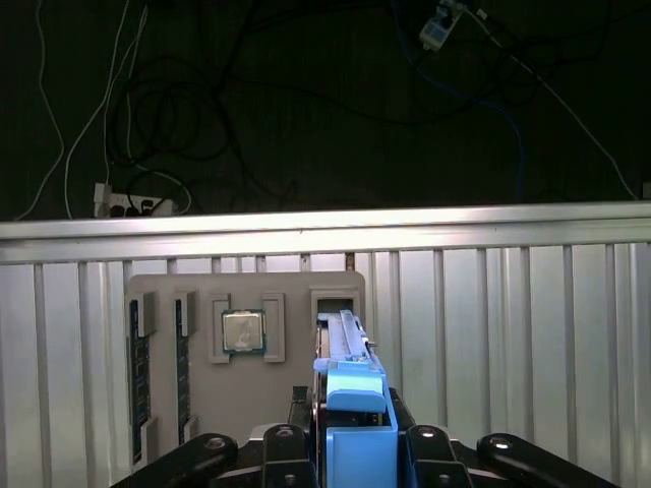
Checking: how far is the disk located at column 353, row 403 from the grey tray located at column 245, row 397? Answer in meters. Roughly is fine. 0.26
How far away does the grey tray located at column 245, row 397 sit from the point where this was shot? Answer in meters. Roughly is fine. 0.35
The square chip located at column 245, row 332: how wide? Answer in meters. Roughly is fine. 0.04
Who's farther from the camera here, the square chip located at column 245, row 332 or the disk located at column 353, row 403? square chip
